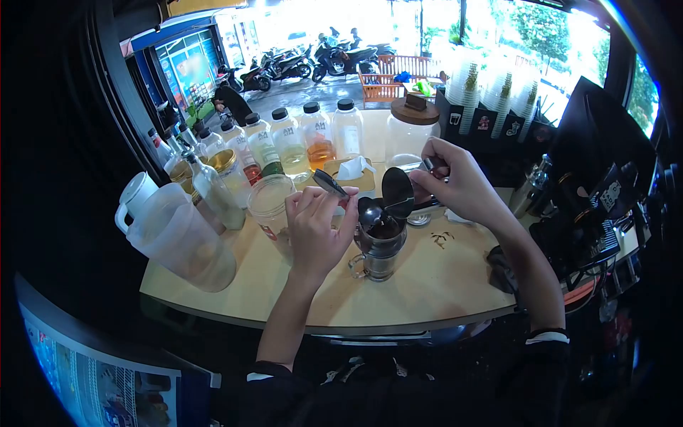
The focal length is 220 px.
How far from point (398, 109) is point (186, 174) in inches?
23.52

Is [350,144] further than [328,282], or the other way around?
[350,144]

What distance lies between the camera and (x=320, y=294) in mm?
447

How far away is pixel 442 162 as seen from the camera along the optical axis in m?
0.239

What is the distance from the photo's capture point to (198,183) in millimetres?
428

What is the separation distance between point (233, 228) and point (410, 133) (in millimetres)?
543

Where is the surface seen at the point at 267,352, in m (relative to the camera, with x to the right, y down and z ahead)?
(-0.127, 0.213, 0.290)

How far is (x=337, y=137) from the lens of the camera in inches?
22.11

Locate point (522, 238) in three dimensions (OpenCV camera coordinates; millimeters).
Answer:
(202, 20, 189)

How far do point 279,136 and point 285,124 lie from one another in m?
0.059

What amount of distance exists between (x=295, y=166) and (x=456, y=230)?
1.578ft

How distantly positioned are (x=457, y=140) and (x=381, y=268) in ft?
1.277

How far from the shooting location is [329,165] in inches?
21.60

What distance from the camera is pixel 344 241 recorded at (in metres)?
0.263

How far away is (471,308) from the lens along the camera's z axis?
0.385 metres

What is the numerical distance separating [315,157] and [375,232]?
0.374 meters

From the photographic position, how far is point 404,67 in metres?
3.798

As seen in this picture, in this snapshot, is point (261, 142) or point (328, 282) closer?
point (328, 282)

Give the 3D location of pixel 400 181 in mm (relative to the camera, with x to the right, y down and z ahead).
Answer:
(79, -56, 306)

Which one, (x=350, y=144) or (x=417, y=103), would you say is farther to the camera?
(x=350, y=144)

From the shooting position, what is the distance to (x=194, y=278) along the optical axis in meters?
0.437
